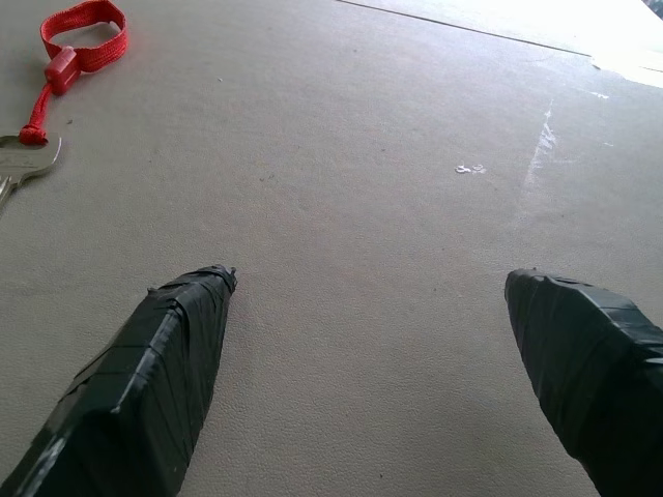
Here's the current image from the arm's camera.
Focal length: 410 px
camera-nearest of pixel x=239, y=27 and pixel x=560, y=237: pixel x=560, y=237
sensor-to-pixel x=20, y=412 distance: 3 inches
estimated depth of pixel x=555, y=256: 6 inches
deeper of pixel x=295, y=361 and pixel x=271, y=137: pixel x=271, y=137
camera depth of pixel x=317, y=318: 4 inches
